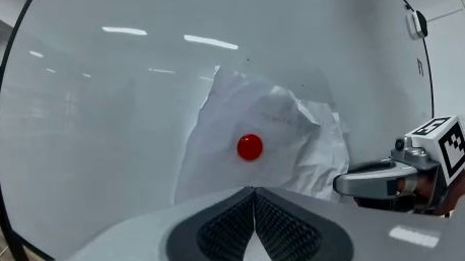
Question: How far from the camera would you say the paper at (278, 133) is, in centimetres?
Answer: 18.8

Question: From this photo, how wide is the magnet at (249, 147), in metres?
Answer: 0.030

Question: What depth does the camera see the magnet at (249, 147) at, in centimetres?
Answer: 17.5

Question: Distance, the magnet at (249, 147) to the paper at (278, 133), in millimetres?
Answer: 41

